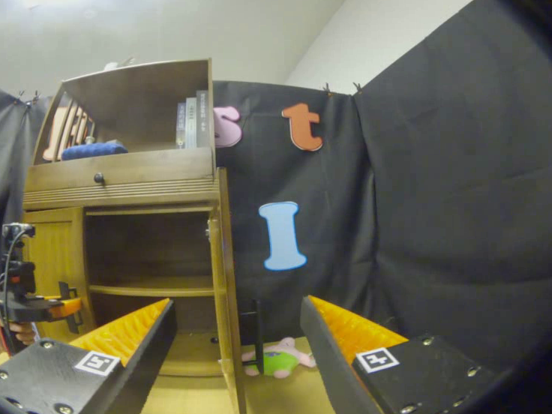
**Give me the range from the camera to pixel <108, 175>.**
47.6 centimeters.

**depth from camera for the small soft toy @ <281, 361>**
55.3 centimeters.

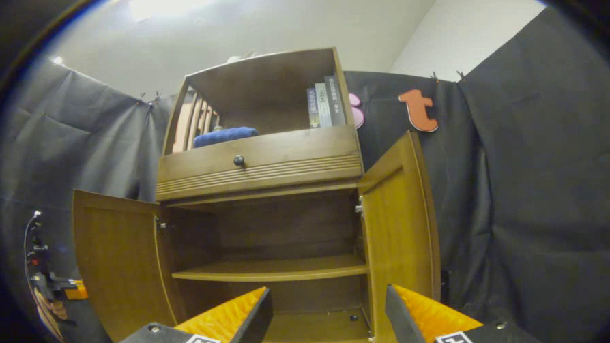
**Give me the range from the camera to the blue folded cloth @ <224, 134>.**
58.3 centimeters.

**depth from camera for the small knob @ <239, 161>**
50.3 centimeters.

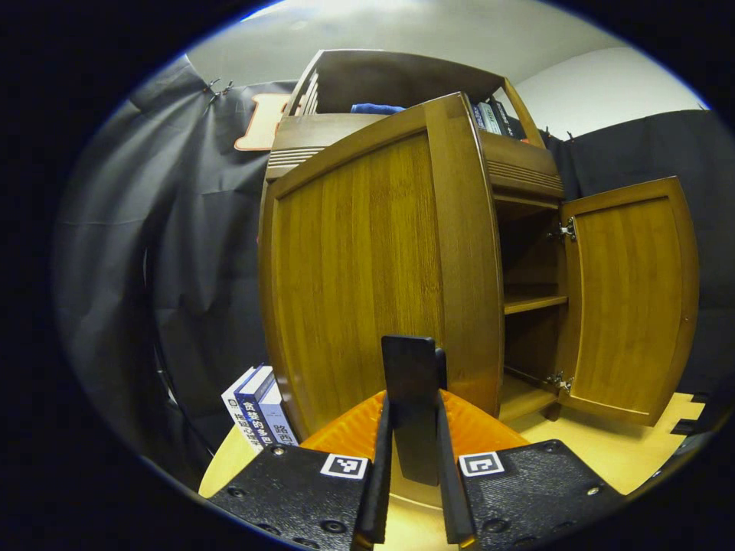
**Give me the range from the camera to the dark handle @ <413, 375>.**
10.8 centimeters.

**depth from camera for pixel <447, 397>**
10.8 centimeters.

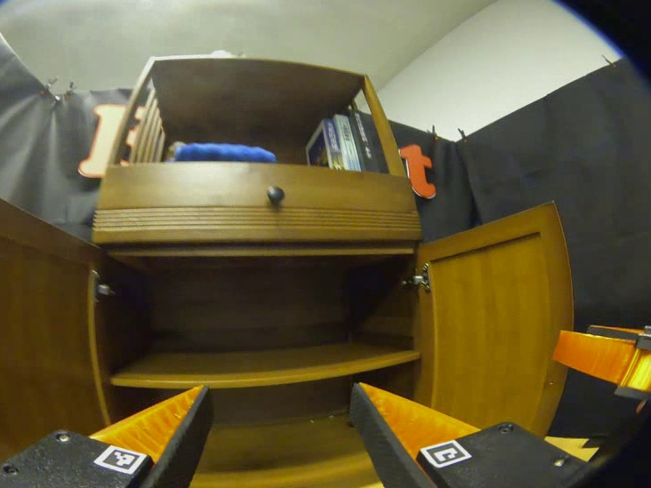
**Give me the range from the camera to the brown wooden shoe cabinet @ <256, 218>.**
39.6 centimeters.

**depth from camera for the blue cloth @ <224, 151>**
44.0 centimeters.

